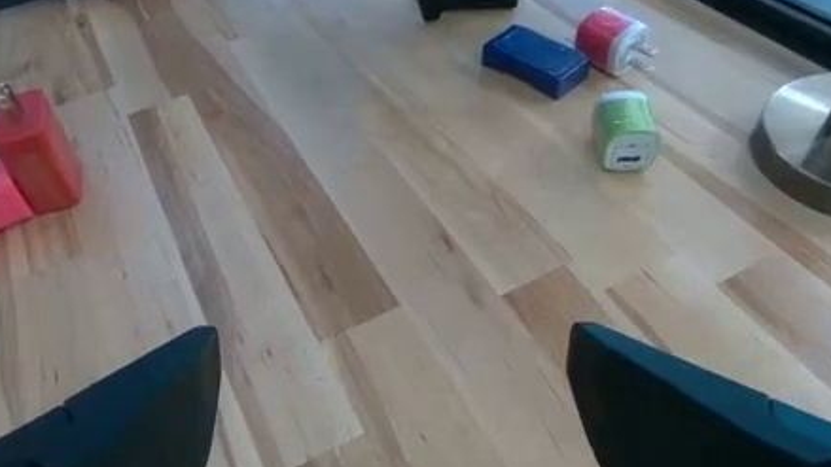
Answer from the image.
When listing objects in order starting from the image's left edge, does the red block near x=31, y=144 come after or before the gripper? Before
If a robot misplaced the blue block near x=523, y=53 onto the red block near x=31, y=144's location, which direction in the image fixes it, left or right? Right
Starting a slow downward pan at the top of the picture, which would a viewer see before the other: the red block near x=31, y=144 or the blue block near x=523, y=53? The blue block
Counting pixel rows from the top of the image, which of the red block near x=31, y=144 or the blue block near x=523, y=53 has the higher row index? The red block
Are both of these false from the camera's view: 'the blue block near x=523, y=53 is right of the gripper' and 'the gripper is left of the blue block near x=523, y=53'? No
